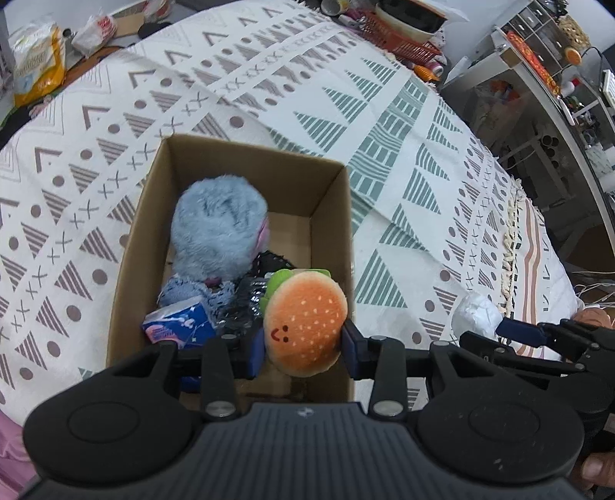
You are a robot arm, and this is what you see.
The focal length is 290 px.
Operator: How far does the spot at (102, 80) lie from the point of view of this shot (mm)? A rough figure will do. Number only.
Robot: 274
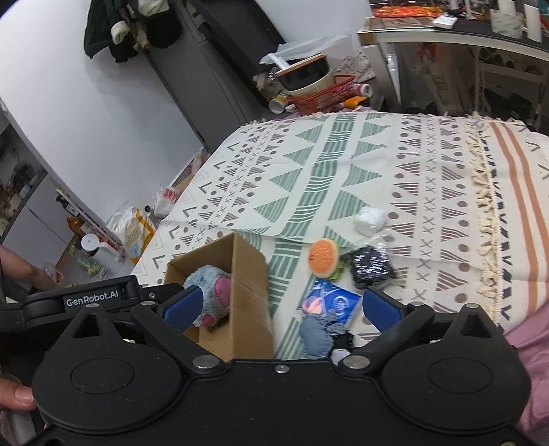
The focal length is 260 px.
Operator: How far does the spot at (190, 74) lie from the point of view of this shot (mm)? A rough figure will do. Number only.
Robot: 1325
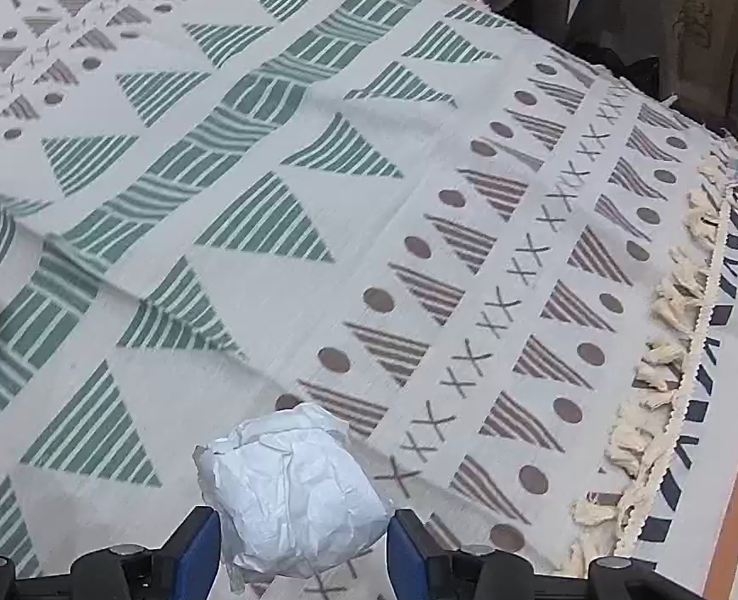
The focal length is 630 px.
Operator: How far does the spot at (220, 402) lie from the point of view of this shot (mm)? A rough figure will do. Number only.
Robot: 319
